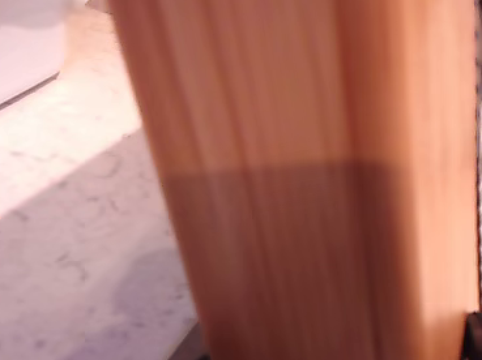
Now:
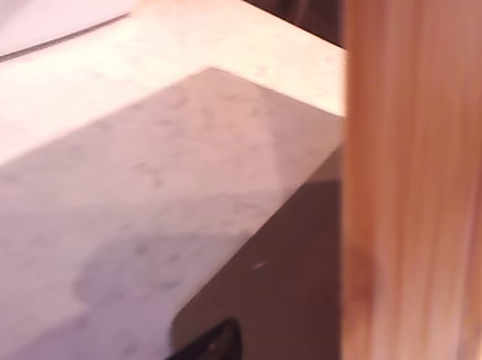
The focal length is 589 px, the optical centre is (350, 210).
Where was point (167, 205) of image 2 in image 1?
[95, 303]
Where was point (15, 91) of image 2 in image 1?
out of view
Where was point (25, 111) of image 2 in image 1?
out of view
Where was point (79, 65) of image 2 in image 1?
out of view
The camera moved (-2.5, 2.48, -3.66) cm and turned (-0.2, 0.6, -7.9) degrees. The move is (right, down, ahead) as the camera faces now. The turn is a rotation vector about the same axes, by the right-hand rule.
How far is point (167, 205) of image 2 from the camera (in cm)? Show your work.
Same point in image 1: (95, 303)
Lens distortion: small
With the camera's turn undone = (95, 303) rotated by (0.2, -0.6, 7.9) degrees = (77, 265)
Parallax in x = 77 - 167 = -90 px
Pixels from centre = 77 - 350 = -273 px
Depth = (focal length × move right - pixels from centre × move ahead) / parallax = (589 × (-2.5) - (-273) × (-3.66)) / (-90) = (-1472.5 - 999.18) / (-90) = -2471.68 / (-90) = 27.5 cm
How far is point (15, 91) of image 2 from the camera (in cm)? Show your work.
Same point in image 1: out of view, so can't triangulate
Estimated depth ≈ 30.7 cm
